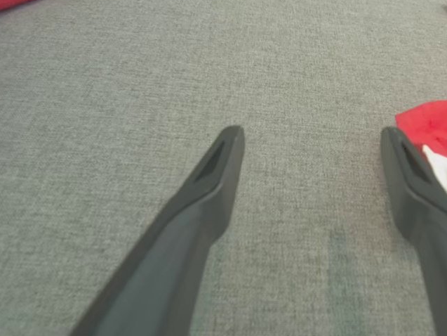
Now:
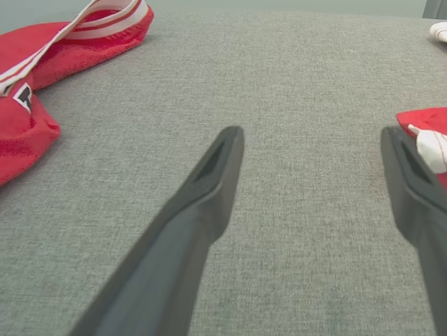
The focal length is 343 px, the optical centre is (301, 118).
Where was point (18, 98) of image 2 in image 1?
out of view
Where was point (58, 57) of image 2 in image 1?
out of view
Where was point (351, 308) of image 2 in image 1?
out of view
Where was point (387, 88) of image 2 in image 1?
[396, 66]
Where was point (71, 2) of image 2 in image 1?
out of view
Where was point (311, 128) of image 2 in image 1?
[298, 114]
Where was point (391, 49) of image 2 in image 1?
[401, 15]
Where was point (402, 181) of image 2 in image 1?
on the gripper
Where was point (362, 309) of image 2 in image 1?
out of view
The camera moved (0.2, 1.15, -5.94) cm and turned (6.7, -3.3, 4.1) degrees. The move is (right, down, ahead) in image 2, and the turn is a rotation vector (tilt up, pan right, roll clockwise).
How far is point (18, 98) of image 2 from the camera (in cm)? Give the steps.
Match in image 1: out of view, so can't triangulate
Depth ≈ 20.5 cm
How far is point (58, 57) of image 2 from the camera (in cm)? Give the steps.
Match in image 1: out of view, so can't triangulate
Depth ≈ 25.6 cm
